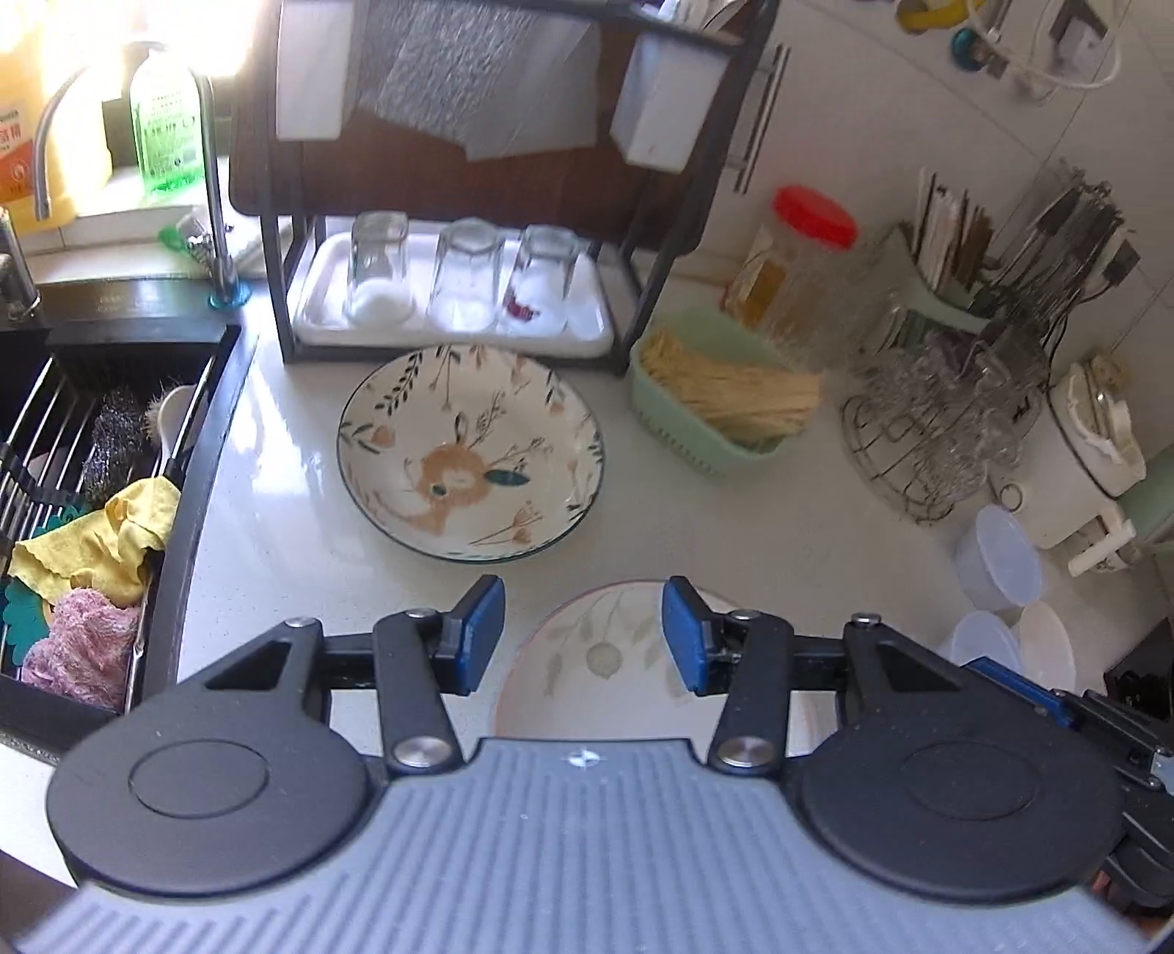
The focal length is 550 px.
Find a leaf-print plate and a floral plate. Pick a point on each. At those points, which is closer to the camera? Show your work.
Leaf-print plate: at (596, 674), depth ≈ 31.5 cm
Floral plate: at (470, 455), depth ≈ 38.9 cm
Compare the depths: 31.5 < 38.9
Closer to the camera: leaf-print plate
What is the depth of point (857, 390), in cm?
58.1
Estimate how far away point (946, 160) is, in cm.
46.9
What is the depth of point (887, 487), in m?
0.50
